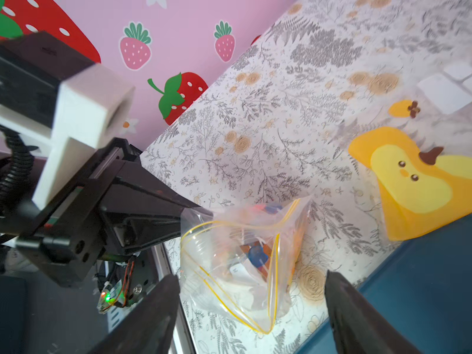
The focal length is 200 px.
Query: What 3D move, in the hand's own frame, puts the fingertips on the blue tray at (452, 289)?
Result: 19.8 cm right, then 9.5 cm down, then 6.6 cm forward
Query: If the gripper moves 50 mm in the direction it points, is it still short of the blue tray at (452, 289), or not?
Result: yes
